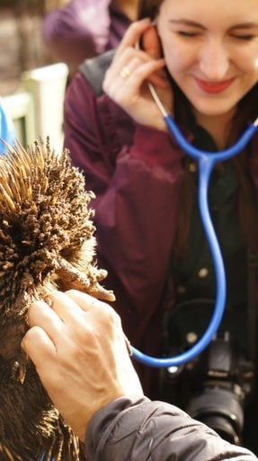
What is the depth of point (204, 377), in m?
1.561
